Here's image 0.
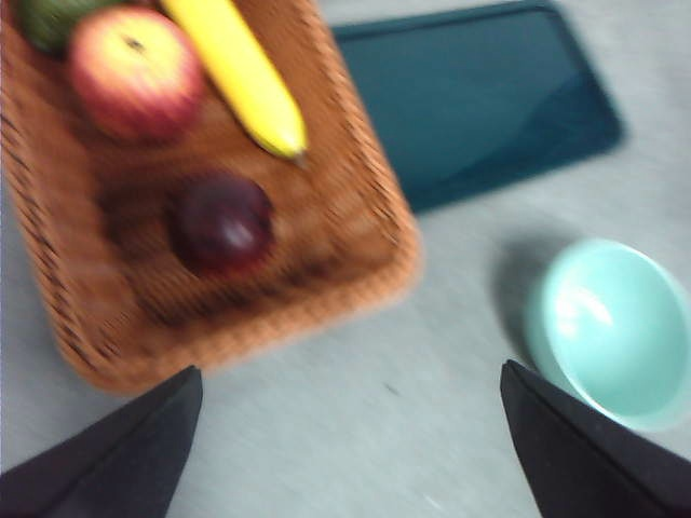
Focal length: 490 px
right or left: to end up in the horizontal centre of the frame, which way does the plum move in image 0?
Right.
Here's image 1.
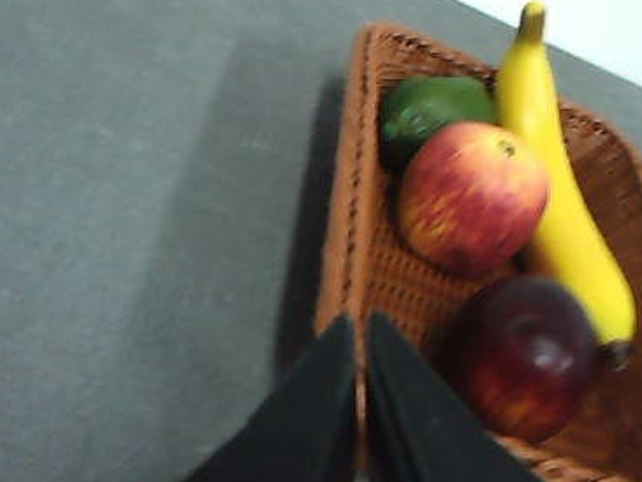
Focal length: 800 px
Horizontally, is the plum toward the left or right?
Right.
